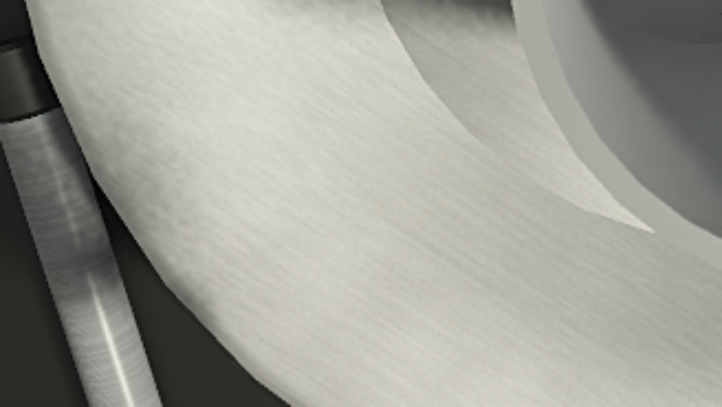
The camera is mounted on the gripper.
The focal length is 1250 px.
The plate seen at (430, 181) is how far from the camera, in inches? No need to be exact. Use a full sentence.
In camera coordinates, the plate seen at (430, 181) has a depth of 8 in.

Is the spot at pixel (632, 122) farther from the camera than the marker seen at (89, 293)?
no

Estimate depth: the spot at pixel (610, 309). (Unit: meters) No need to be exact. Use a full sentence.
From the viewpoint of this photo, the spot at pixel (610, 309) is 0.21 m away.

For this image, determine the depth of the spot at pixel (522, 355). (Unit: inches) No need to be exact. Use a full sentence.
Measured from the camera, the spot at pixel (522, 355) is 8 in away.

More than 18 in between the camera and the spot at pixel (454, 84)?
no

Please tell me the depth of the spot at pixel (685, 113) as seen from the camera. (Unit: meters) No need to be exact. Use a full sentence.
The z-distance from the camera to the spot at pixel (685, 113) is 0.17 m.

